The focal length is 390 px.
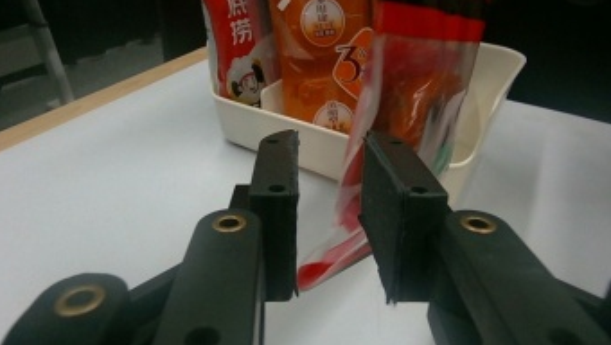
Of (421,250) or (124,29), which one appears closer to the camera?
(421,250)

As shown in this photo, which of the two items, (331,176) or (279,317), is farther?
(331,176)

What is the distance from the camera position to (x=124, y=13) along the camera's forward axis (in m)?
2.299

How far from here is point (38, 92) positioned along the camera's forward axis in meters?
1.893

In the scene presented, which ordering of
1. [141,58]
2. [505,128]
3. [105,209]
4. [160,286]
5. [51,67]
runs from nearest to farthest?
[160,286] → [105,209] → [505,128] → [51,67] → [141,58]

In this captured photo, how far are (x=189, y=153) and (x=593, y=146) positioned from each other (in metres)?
0.388

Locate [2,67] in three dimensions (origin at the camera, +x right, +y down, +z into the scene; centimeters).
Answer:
(-116.1, -40.3, 149.1)

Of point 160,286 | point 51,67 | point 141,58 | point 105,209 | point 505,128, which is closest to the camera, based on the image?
point 160,286

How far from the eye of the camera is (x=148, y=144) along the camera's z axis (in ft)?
1.190

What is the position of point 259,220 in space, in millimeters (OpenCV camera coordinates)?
(-9, 9, 76)

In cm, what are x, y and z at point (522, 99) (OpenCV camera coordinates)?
(27.1, -9.1, 48.8)

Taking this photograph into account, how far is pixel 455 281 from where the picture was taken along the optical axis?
73 mm

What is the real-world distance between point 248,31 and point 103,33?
2.327m

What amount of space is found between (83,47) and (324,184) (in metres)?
2.341

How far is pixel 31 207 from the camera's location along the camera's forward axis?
0.288 meters

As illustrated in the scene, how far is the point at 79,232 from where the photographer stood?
26.9 centimetres

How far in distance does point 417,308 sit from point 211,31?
0.247 metres

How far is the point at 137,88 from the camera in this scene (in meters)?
0.481

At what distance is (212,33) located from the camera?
300mm

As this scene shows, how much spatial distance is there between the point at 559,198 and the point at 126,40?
2565mm

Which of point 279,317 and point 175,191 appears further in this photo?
point 175,191

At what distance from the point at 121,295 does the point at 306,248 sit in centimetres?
20.9

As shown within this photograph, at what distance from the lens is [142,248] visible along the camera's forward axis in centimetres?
25.9
